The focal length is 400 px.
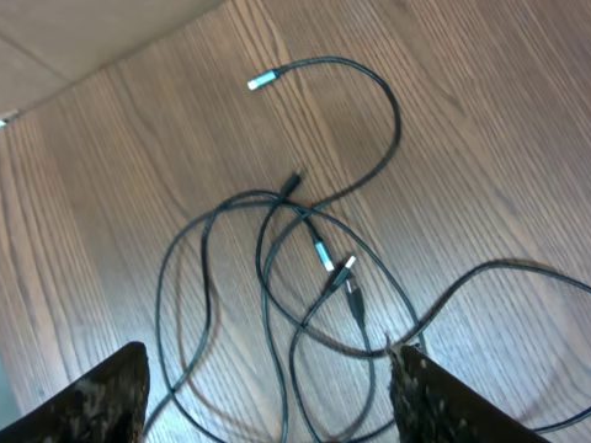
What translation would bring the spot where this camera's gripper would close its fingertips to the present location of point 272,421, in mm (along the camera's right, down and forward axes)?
(-16, 161, 292)

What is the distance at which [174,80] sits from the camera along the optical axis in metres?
0.418

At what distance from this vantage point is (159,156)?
0.414m

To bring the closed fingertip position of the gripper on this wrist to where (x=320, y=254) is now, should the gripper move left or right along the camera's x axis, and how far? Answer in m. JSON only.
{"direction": "right", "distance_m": 0.030}

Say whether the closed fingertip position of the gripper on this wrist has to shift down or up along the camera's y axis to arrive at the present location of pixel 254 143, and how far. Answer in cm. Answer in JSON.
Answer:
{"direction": "up", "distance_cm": 11.3}

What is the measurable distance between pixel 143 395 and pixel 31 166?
0.438 m

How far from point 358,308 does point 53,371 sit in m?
0.331

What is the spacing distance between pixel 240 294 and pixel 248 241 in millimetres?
53

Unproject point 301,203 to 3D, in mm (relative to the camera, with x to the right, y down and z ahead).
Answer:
(5, -18, 396)

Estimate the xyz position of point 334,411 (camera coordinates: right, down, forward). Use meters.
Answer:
(0.036, 0.181, 0.381)

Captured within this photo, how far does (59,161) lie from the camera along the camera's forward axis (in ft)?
1.398

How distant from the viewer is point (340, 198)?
0.393 m

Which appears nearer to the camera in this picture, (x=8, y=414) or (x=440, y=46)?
(x=440, y=46)

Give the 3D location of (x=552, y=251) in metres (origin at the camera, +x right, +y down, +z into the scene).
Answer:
(0.231, 0.027, 0.371)

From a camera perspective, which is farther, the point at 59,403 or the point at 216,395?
the point at 216,395

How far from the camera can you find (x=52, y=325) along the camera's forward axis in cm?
41.6

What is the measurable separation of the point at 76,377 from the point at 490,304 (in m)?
0.421

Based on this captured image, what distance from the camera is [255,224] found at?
1.311 ft

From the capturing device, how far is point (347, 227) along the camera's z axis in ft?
1.279

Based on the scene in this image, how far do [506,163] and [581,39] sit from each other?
0.132 m

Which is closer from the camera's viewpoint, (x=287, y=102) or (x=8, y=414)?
(x=287, y=102)

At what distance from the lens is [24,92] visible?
409 mm

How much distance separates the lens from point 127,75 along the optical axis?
16.70 inches

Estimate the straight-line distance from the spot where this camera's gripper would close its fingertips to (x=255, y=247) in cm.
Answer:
30.5

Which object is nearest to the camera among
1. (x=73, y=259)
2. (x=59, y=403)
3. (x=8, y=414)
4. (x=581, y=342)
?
(x=59, y=403)

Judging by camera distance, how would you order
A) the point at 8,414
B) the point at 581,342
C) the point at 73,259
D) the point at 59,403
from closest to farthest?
the point at 59,403, the point at 581,342, the point at 73,259, the point at 8,414

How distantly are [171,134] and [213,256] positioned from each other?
0.446 feet
